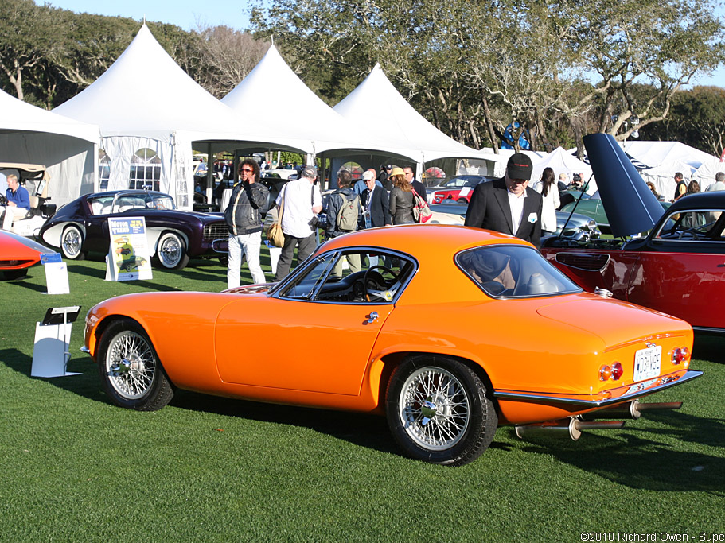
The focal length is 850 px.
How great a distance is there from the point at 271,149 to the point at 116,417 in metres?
22.3

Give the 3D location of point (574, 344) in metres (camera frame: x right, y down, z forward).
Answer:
(1.11, 0.39, 4.48)

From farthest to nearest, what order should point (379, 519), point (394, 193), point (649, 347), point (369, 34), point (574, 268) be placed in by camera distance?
point (369, 34) → point (394, 193) → point (574, 268) → point (649, 347) → point (379, 519)

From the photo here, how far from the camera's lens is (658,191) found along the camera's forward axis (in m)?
38.9

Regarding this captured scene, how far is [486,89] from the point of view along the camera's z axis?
4914cm

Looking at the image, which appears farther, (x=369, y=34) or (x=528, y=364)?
(x=369, y=34)

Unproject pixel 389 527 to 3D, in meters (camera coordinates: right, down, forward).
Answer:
(0.12, 1.18, 3.92)

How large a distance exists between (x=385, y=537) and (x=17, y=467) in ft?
7.40

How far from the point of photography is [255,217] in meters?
11.2

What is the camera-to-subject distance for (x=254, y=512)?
4.13 meters

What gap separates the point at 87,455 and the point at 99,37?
71.1 m

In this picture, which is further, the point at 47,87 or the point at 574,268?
the point at 47,87

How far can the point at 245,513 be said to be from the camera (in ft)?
13.5

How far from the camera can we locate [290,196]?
11.1 m

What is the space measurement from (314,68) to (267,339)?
176 feet

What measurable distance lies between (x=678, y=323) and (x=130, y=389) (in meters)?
3.79

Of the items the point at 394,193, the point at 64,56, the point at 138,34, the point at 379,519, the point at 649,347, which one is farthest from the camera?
the point at 64,56

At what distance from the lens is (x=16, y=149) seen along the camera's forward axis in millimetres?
25196

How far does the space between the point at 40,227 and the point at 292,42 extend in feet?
115

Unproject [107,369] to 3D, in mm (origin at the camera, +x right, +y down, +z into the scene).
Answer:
(-1871, 719, 6270)

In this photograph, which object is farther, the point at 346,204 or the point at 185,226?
the point at 185,226

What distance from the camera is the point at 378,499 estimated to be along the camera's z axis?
4305 mm

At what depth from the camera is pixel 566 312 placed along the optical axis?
4849mm
